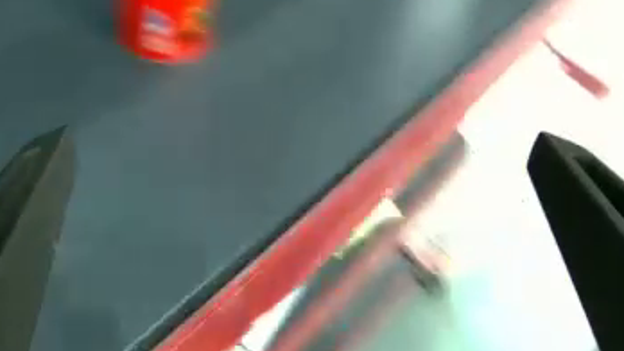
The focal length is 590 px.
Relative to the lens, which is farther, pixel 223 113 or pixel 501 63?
pixel 501 63

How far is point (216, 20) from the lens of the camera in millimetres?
452

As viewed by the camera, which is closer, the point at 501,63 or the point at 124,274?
the point at 124,274

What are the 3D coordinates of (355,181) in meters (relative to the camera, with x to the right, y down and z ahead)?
(0.028, 0.004, 0.393)

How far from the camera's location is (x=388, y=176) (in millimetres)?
417

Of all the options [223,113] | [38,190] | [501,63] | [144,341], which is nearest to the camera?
[38,190]

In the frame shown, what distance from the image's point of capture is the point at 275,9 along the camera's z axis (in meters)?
0.471

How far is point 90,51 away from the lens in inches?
16.27

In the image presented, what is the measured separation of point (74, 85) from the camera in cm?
39.3

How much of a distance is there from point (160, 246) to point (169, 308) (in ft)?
0.129

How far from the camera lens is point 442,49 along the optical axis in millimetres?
477

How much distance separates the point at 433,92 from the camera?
0.448m

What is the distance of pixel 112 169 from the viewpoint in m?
0.363

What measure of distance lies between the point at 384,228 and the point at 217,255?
0.572 m

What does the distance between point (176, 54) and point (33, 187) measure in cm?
32.9

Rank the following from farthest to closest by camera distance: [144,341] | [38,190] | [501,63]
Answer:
[501,63]
[144,341]
[38,190]

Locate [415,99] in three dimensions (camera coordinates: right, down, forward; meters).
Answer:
(0.074, -0.056, 0.439)

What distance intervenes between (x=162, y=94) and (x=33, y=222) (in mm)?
316

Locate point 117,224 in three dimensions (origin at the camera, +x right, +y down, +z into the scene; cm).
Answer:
(-11.6, 2.9, 34.2)

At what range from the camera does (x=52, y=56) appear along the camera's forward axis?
40.4cm

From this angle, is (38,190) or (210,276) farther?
(210,276)

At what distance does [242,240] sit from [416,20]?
251mm

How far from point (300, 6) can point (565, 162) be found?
38.4cm
